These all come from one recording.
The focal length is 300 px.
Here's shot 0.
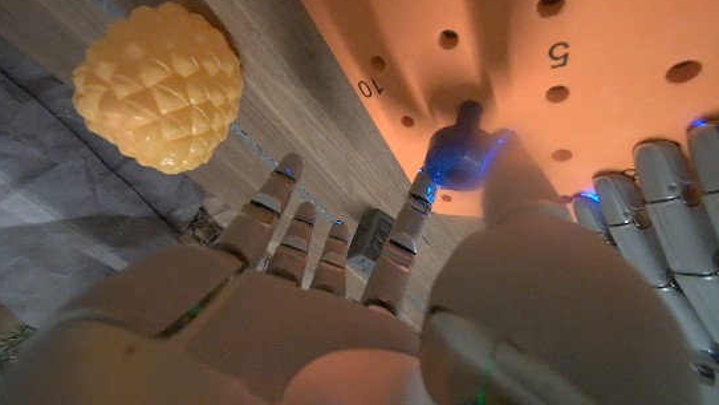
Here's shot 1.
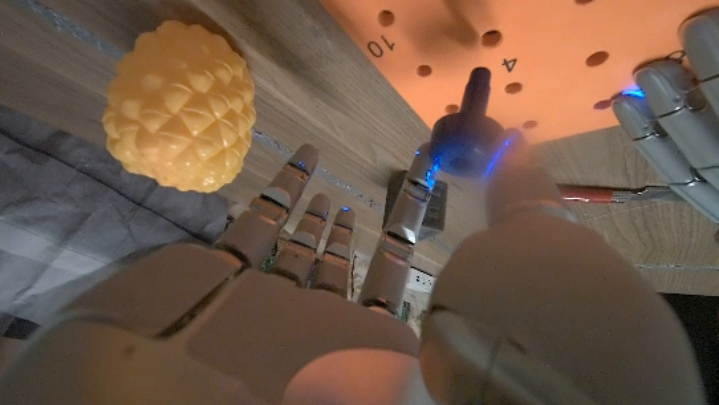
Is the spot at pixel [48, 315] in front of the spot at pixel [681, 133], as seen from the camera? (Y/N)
N
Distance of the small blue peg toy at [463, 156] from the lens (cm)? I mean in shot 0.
14
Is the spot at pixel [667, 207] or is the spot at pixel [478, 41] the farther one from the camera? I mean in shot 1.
spot at pixel [667, 207]
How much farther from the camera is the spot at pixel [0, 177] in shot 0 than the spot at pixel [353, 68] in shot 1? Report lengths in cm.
14
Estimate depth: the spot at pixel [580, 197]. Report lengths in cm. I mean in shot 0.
19
